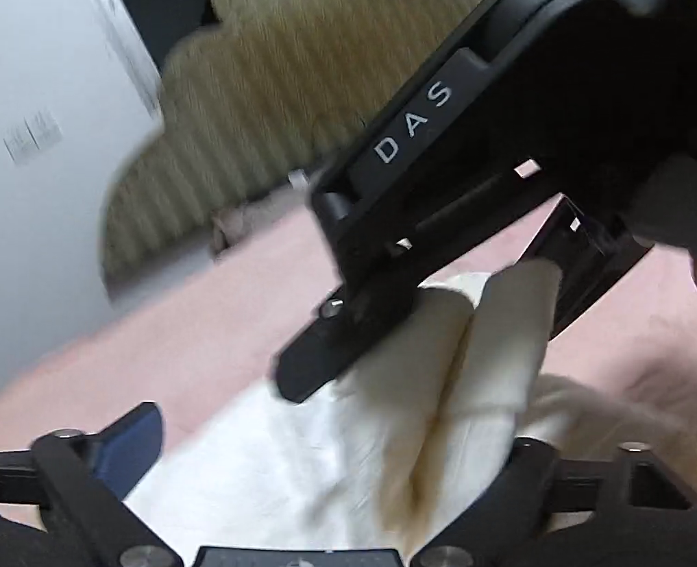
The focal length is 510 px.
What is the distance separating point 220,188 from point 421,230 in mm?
1377

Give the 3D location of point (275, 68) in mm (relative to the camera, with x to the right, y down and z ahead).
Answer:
(-206, -641, 1424)

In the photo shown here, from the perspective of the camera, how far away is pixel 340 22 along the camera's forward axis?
1472mm

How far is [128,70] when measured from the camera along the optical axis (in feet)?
4.326

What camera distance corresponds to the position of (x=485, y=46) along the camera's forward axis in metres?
0.102

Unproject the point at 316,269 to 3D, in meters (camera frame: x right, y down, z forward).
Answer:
(-0.032, -0.014, 0.504)

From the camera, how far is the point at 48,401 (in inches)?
19.78

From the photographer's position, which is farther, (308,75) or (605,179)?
(308,75)

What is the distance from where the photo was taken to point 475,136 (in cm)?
9.5

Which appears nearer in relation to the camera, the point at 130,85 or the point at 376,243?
the point at 376,243

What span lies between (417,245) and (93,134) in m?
1.458

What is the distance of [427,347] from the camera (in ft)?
0.393

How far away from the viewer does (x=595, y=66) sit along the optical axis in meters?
0.088

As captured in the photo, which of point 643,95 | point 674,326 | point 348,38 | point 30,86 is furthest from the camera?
point 348,38

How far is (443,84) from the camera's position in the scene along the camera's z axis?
0.097 meters

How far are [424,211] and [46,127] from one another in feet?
4.911

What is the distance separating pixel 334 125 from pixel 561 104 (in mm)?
1485

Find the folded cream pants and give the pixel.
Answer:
(449, 380)
